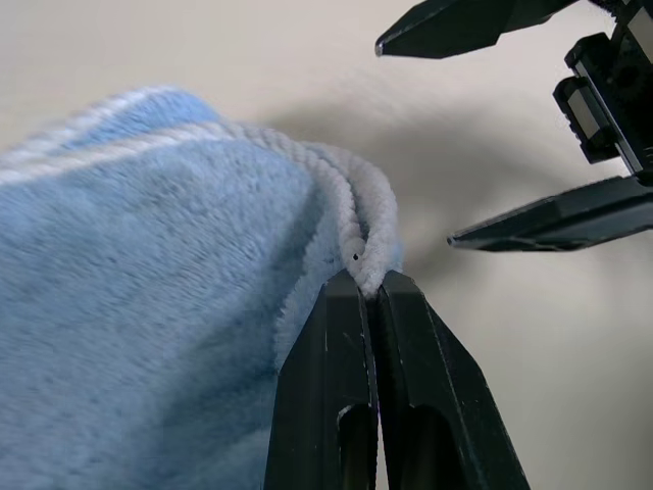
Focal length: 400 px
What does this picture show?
It shows a close view of black gripper jaws pinching the corner of a soft blue cloth, with a second open gripper nearby.
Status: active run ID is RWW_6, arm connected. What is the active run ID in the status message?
The active run ID is RWW_6.
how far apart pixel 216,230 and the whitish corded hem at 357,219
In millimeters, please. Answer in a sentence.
The segment joining pixel 216,230 and the whitish corded hem at 357,219 has a length of 40 millimeters.
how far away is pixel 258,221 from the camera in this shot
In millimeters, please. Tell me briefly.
In camera coordinates, pixel 258,221 has a depth of 117 millimeters.
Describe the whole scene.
A fuzzy light blue cloth with a whitish corded edge lies on a pale, plain surface. The black jaws at the bottom of the view are closed on a corner of the cloth. Another black gripper with its jaws open comes in from the upper right.
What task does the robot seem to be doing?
It seems to be handling a piece of cloth, perhaps to fold or straighten it.
